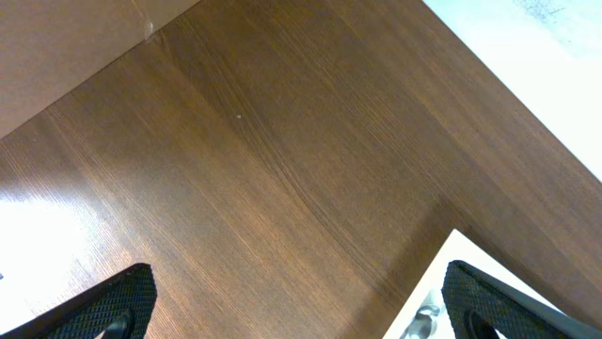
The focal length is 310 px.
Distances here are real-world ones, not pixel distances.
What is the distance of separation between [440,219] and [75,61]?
0.610 m

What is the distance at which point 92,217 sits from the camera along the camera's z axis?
0.452m

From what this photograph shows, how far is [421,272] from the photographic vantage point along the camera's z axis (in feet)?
1.563

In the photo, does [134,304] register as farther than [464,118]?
No

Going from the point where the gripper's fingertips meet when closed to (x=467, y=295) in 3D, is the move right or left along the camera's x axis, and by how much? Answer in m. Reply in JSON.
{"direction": "right", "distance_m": 0.046}

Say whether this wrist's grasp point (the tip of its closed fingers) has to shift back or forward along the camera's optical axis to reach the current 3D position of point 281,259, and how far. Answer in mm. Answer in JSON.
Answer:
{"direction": "forward", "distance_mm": 368}

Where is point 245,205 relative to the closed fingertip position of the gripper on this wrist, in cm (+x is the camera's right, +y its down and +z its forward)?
(-8.6, 2.1, 37.8)

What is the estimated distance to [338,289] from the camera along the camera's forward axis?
1.515ft

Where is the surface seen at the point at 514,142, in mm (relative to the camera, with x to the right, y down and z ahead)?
(371, -49, 530)

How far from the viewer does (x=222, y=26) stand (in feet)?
1.718

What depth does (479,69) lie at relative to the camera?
550mm

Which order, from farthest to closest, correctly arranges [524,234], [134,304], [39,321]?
[524,234]
[134,304]
[39,321]

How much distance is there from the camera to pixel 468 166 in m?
0.515

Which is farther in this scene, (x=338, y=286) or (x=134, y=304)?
(x=338, y=286)

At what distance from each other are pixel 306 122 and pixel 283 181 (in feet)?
0.341

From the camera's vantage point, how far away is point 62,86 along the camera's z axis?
462 millimetres

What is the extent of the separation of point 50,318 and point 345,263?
0.440m

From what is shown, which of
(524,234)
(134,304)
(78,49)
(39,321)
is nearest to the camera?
(39,321)

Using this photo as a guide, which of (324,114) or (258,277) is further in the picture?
(324,114)

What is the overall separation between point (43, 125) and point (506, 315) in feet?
2.003

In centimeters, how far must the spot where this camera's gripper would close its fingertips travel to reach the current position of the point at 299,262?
38.4

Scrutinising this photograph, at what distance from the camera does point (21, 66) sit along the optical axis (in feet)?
1.281

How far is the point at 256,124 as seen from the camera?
1.631 feet

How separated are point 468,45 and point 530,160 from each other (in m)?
0.232

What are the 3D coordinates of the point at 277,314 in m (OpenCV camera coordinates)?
(-0.037, 0.211, 0.448)

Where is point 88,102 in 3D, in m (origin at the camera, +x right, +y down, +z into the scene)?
(-0.340, -0.109, 0.482)

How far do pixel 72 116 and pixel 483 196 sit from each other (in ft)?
2.221
